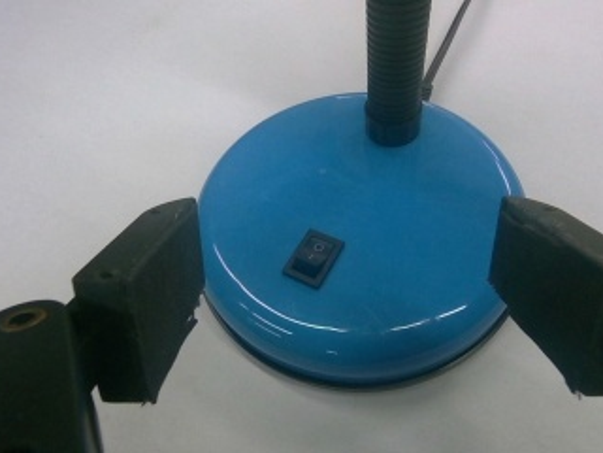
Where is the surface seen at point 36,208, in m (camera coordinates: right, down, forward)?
(-0.139, -0.009, 0.219)

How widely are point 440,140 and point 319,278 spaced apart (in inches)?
3.27

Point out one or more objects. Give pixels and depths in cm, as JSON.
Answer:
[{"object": "black ribbed gooseneck", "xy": [394, 65], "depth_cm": 15.0}]

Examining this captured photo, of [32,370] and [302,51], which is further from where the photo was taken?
[302,51]

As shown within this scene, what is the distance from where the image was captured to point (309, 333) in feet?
0.45

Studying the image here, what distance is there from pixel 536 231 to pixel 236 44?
252 millimetres

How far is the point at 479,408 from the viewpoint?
5.43 inches

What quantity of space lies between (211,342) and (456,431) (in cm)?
9.5

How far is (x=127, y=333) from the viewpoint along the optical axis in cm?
7.0

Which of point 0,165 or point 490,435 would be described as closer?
point 490,435

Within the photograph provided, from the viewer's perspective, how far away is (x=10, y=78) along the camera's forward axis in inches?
11.71

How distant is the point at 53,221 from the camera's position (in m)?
0.21

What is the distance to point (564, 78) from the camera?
22.3 cm

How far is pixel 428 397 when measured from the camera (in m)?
0.14

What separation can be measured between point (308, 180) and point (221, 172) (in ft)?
0.13

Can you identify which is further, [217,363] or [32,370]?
[217,363]

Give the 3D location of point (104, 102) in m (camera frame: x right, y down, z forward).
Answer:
(-0.125, -0.079, 0.265)

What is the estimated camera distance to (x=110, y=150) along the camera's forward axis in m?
0.24
